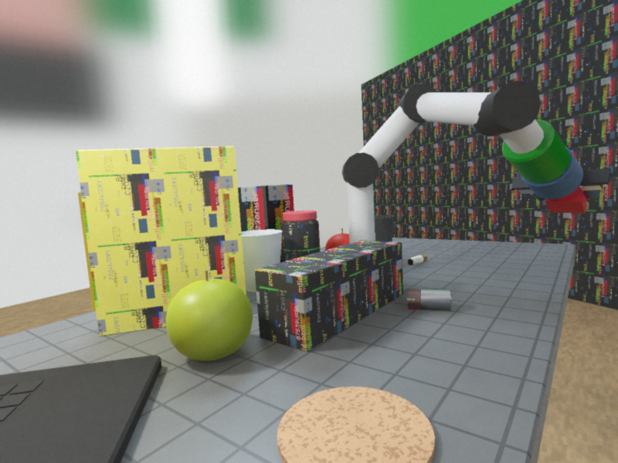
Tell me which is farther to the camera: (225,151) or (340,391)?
(225,151)

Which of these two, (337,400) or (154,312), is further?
(154,312)

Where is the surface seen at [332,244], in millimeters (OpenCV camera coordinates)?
(44, 24, 695)

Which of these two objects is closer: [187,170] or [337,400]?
[337,400]

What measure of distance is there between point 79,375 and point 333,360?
215mm

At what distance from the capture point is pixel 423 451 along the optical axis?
211mm

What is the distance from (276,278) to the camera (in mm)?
369

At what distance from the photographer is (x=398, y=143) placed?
1.916ft

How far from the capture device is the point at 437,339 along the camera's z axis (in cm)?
36.7

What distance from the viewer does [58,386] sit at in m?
0.292

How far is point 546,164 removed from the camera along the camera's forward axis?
491 mm

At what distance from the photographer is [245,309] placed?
344 millimetres

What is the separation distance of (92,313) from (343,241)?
0.415 m

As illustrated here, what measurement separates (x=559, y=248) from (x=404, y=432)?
0.738 m

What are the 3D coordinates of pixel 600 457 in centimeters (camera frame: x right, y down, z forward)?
(104.5, 81.2, 133.0)

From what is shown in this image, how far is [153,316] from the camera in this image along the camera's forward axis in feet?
1.449

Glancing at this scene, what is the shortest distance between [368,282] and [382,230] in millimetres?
305

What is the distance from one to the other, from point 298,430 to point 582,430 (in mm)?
1787

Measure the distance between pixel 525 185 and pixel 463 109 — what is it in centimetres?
20.3

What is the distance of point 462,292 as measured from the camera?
51.5cm

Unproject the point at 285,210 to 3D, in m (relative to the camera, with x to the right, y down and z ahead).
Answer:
(-0.044, -0.040, 0.694)
